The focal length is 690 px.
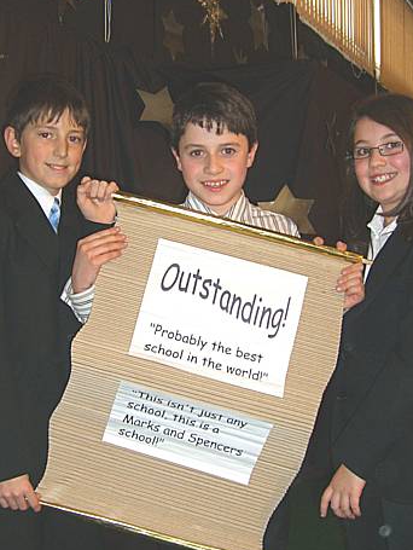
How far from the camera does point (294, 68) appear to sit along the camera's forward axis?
11.2ft

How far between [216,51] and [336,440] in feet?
8.75

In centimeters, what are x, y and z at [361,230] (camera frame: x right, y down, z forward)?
(43, -12, 192)

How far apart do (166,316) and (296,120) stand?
234 centimetres

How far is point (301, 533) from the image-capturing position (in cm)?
346

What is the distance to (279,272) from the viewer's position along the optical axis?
1396 mm

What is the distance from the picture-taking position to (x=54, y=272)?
1757 millimetres

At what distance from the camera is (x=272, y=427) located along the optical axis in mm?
1382

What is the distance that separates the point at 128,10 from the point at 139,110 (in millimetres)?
519

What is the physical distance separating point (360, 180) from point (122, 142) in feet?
4.36

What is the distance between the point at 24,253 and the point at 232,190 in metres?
0.55

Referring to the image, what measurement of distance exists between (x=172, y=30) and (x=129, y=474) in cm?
247

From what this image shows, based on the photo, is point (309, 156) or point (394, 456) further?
point (309, 156)

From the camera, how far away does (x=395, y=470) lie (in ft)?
5.06

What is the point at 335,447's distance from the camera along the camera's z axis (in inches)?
60.2

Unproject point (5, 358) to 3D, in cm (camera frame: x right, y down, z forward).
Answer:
(-48, 20, 162)

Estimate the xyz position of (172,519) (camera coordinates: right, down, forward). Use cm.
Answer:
(-7, 50, 140)

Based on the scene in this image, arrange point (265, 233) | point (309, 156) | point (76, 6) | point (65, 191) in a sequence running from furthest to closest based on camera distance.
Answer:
point (309, 156) → point (76, 6) → point (65, 191) → point (265, 233)

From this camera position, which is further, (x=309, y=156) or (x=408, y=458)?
(x=309, y=156)

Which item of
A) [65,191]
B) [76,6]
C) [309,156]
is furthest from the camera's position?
[309,156]

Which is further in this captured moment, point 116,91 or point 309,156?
point 309,156

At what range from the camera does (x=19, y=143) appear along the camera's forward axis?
1.86 meters

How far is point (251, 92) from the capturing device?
333 centimetres
